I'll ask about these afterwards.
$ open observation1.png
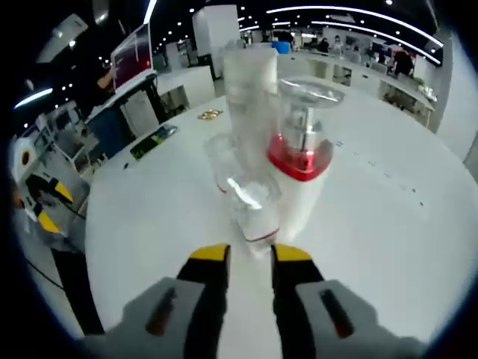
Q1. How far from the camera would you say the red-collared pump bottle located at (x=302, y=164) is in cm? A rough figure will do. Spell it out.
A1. Eight centimetres.

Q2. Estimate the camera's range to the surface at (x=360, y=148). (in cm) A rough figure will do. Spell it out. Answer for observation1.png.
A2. Twenty-seven centimetres.

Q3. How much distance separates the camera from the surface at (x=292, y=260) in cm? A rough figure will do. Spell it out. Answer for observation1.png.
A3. Nine centimetres.

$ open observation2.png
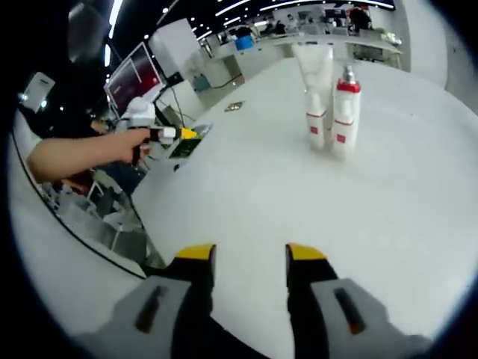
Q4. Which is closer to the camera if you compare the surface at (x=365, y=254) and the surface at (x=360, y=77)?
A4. The surface at (x=365, y=254).

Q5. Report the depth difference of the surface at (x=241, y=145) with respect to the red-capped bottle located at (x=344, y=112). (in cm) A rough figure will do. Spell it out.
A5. Nineteen centimetres.

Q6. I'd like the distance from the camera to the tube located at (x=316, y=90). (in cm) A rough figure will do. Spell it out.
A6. Twenty centimetres.

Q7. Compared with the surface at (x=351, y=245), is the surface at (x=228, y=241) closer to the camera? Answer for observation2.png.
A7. No.

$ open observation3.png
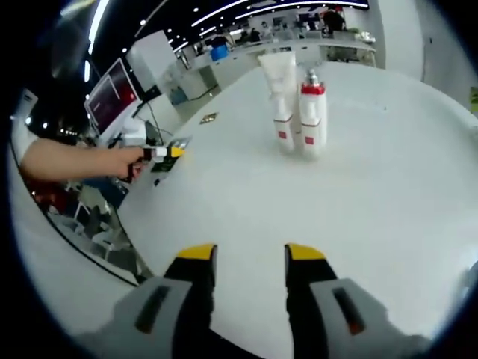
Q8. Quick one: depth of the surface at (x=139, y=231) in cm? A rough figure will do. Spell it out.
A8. Thirty centimetres.

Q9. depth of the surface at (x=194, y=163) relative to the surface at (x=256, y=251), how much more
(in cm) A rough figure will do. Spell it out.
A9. Eighteen centimetres.

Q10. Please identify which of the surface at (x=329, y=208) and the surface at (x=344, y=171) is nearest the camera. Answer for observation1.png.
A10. The surface at (x=329, y=208).

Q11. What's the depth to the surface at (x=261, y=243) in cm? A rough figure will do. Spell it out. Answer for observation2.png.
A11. Twenty-one centimetres.

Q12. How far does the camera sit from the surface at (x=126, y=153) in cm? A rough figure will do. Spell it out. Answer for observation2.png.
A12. Twenty-seven centimetres.

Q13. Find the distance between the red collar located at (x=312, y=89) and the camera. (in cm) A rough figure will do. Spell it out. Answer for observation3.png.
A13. Twenty centimetres.

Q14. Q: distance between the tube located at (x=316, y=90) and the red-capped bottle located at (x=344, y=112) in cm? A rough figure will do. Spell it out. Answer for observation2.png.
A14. Six centimetres.

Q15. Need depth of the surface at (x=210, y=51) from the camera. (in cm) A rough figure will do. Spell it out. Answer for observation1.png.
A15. Three hundred twenty-six centimetres.

